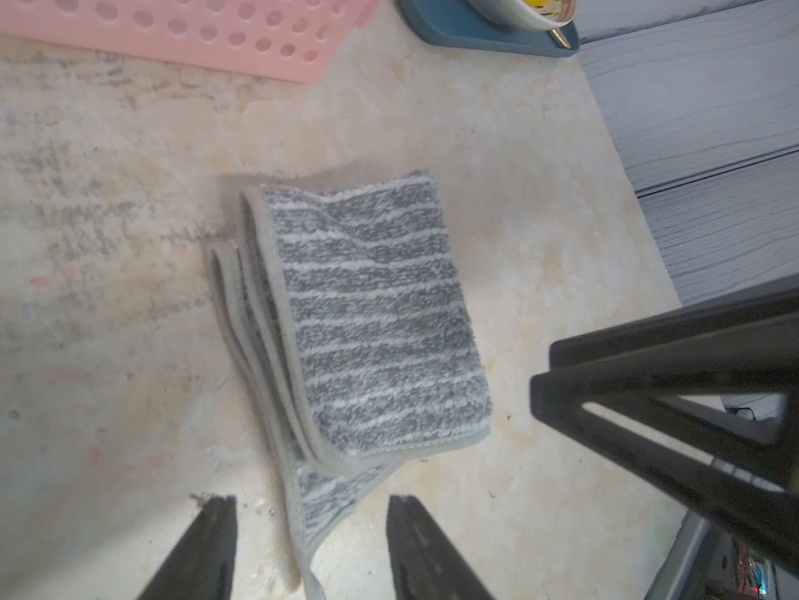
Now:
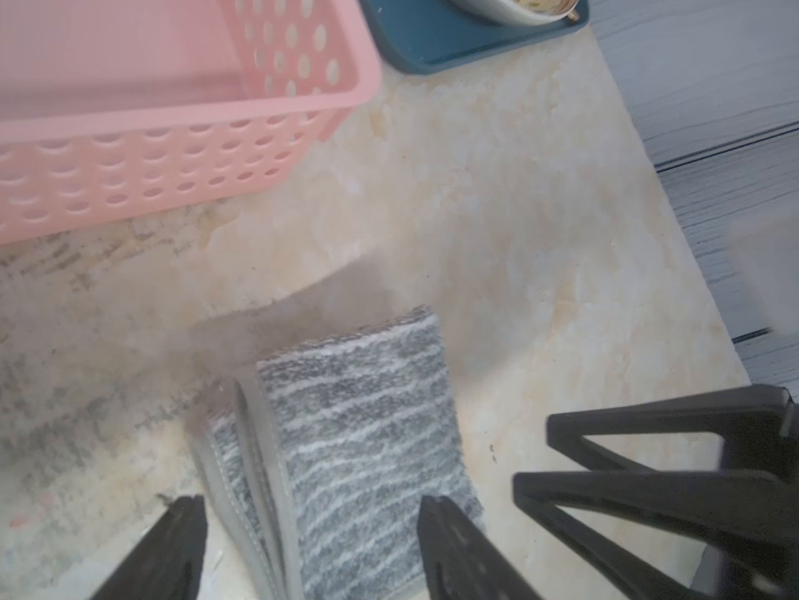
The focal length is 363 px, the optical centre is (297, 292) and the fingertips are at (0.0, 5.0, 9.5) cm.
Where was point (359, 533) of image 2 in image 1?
[353, 385]
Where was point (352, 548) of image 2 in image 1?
[346, 397]
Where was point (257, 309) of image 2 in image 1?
[281, 178]
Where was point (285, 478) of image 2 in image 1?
[283, 285]
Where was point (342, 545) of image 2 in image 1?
[337, 391]
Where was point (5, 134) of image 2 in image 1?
out of view
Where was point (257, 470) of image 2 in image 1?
[256, 272]
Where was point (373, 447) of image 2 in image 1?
[367, 282]
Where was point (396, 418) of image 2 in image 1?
[392, 266]
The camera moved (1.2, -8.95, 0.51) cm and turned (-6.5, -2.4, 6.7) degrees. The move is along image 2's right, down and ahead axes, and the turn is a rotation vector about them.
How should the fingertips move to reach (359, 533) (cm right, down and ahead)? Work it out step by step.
Match in image 1: (353, 385)
Lens distortion: small
Without the rotation = (353, 385) rotated by (6.5, 2.4, -6.7) degrees = (375, 335)
Disparity in y = 335 - 533 = -198 px
Pixels from centre = 335 - 292 = 43 px
Depth = (focal length * move down - pixels from centre * move ahead) / disparity = (363 * (-8.95) - 43 * 0.51) / (-198) = (-3248.85 - 21.93) / (-198) = -3270.78 / (-198) = 16.5 cm
Right of the camera ~ 2.8 cm
Down from the camera ~ 10.3 cm
From the fingertips = (right, down, depth) - fingertips = (2.8, 10.3, 16.5) - (0.0, 5.0, 9.5) = (2.8, 5.3, 7.0) cm
Would closing now pinch that exact spot? no
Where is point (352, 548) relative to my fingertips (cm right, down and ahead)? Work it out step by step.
Match in image 1: (346, 397)
Lens distortion: small
Without the rotation = (346, 397) rotated by (6.5, 2.4, -6.7) degrees = (370, 347)
Disparity in y = 347 - 548 = -201 px
Pixels from centre = 347 - 292 = 55 px
Depth = (focal length * move down - pixels from centre * move ahead) / disparity = (363 * (-8.95) - 55 * 0.51) / (-201) = (-3248.85 - 28.05) / (-201) = -3276.9 / (-201) = 16.3 cm
Right of the camera ~ 2.5 cm
Down from the camera ~ 10.8 cm
From the fingertips = (right, down, depth) - fingertips = (2.5, 10.8, 16.3) - (0.0, 5.0, 9.5) = (2.5, 5.8, 6.8) cm
Would closing now pinch that exact spot? no
